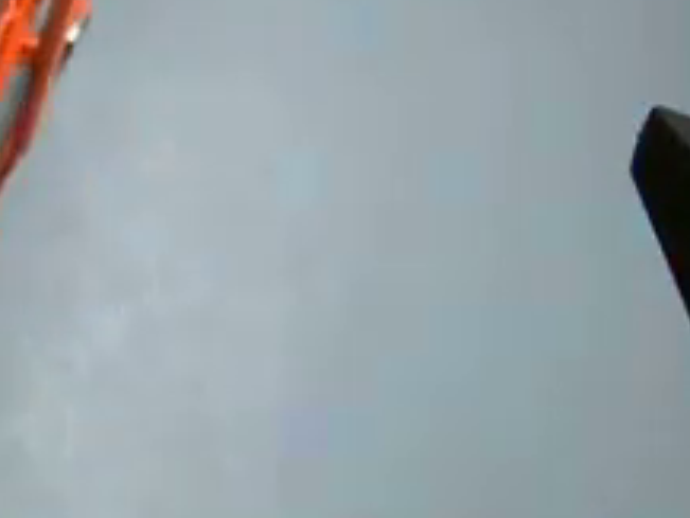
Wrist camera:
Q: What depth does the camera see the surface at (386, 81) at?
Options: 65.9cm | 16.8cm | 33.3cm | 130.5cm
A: 130.5cm
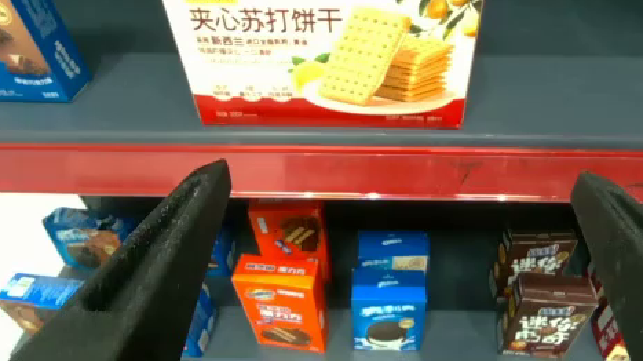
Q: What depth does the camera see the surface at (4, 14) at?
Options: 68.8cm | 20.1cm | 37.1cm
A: 37.1cm
